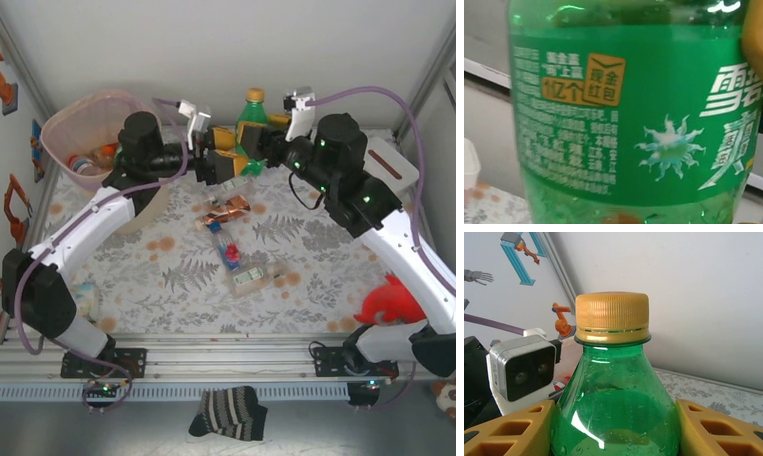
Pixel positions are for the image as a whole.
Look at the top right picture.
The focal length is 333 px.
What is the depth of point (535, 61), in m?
0.064
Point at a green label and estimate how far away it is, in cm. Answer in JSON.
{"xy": [636, 110], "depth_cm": 5.9}
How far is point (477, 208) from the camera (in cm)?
64.5
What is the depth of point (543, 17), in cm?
6.2
